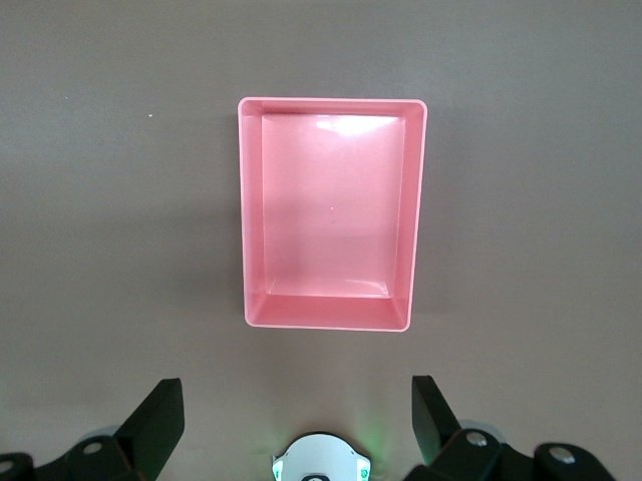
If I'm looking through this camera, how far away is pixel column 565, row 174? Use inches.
23.2in
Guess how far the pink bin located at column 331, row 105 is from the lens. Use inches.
20.7in
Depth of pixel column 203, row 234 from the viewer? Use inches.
25.2in
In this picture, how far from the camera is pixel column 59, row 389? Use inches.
28.7in
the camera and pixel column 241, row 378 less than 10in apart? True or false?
false
